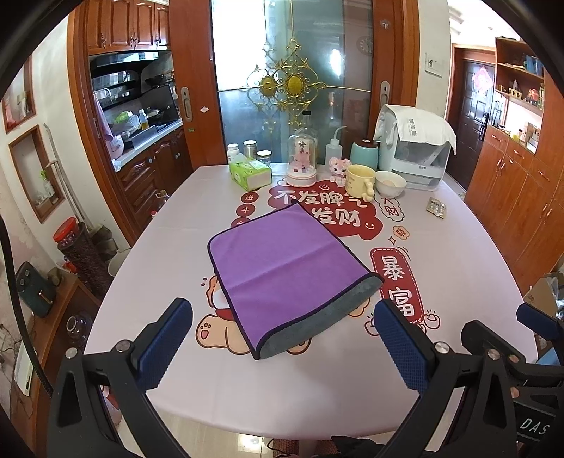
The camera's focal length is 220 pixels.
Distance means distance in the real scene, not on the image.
**Give an estimate of the distance between the spot at pixel (255, 397) and the spot at pixel (335, 183).**
approx. 68.2 centimeters

**What depth does the camera see the spot at pixel (216, 125) at?**
approx. 78.5 centimeters

**How far is the spot at pixel (247, 422) from where the picture was taken?**
approx. 24.1 centimeters

